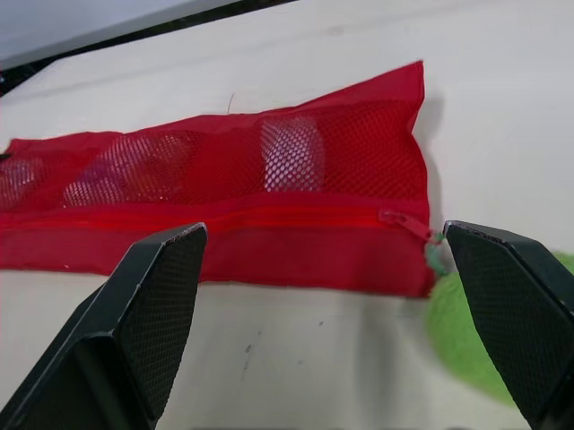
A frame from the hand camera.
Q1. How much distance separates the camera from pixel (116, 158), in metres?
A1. ~0.275 metres.

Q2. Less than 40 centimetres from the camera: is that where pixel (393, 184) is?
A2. Yes.

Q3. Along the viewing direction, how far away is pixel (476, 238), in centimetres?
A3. ~8.5 centimetres.

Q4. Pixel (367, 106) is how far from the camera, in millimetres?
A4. ~231 millimetres.

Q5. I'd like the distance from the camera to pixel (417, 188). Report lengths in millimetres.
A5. ~190 millimetres.

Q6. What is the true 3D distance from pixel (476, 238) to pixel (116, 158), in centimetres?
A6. ~26.8 centimetres.

